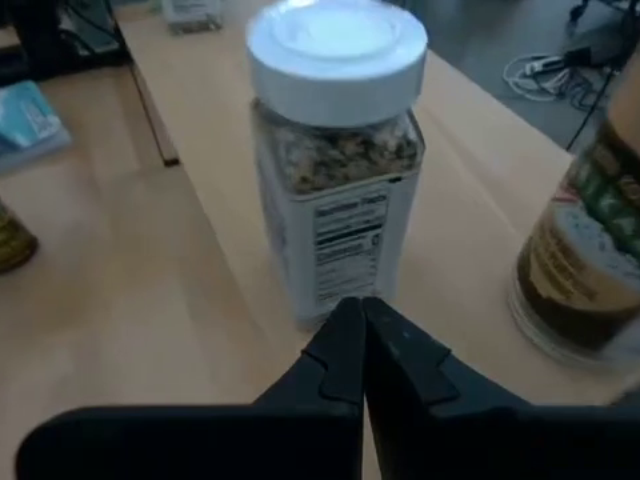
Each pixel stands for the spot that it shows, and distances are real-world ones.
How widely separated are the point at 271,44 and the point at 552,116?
2033 millimetres

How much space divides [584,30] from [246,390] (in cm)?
277.1

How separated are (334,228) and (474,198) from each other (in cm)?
12.4

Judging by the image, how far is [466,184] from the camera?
0.749ft

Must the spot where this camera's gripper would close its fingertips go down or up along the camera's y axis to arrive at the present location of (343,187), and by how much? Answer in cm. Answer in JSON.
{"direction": "up", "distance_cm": 3.3}

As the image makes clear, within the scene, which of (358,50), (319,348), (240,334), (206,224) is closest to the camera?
(319,348)

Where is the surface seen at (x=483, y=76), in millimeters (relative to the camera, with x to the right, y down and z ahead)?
(765, -765, 2024)

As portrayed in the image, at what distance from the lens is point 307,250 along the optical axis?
0.431 ft

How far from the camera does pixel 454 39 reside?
2.27 m

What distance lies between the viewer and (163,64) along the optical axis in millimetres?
304

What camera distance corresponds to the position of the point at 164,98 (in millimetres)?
280

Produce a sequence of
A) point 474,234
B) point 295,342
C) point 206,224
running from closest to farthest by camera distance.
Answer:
point 295,342 → point 474,234 → point 206,224

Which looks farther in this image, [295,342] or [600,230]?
[295,342]

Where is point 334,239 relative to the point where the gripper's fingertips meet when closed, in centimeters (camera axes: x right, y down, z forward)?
(-0.7, -1.9, 2.1)

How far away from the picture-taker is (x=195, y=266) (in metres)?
0.38

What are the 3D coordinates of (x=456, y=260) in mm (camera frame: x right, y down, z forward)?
(63, 10, 200)

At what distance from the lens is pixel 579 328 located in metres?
0.15

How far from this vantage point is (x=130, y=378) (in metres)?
0.31

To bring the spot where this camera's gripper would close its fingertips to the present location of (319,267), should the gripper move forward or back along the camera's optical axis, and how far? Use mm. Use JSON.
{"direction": "forward", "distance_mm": 31}

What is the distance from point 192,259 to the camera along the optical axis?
1.245ft

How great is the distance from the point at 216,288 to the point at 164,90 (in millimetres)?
159

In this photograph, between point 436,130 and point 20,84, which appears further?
point 20,84

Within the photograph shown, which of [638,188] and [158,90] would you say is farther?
[158,90]

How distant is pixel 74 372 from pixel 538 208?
0.32 m

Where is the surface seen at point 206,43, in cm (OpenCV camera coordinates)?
(-8.5, -14.6, 32.2)

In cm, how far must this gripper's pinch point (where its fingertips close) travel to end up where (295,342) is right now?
7.2

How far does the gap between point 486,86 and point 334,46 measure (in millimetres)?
2122
